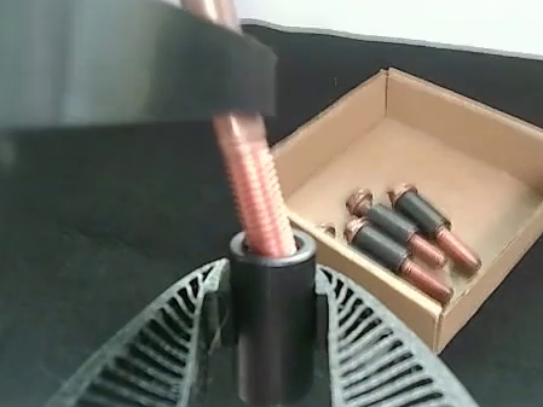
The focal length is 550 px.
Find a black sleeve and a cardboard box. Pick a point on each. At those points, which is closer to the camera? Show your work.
Black sleeve: pixel (272, 320), depth ≈ 11.9 cm
Cardboard box: pixel (532, 162), depth ≈ 37.0 cm
Depths: 11.9 < 37.0
Closer: black sleeve
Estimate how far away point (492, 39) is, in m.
0.506
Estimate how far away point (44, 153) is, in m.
0.517
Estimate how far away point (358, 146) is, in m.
0.444
